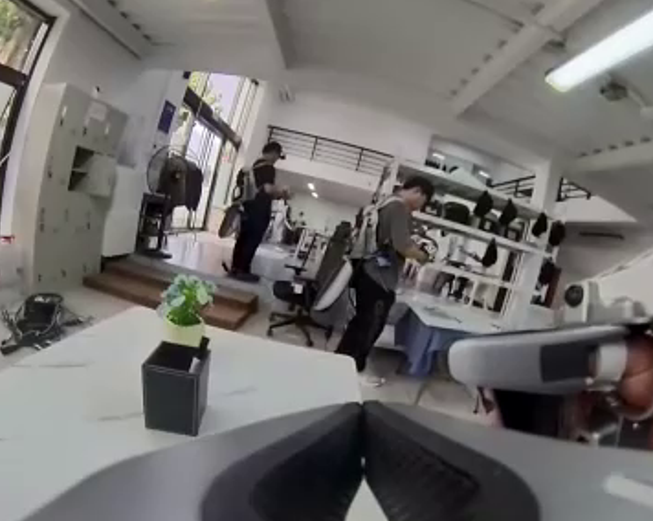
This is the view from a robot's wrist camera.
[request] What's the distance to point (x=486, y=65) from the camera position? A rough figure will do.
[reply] The depth is 1.90 m.
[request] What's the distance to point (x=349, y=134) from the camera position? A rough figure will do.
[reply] The depth is 5.18 m.
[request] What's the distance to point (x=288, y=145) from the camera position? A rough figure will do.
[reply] The depth is 5.24 m.
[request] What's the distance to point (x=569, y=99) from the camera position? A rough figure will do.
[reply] The depth is 1.83 m.
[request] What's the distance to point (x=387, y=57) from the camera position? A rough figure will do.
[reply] The depth is 2.34 m.
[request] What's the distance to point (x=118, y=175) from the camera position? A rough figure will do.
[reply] The depth is 2.61 m.
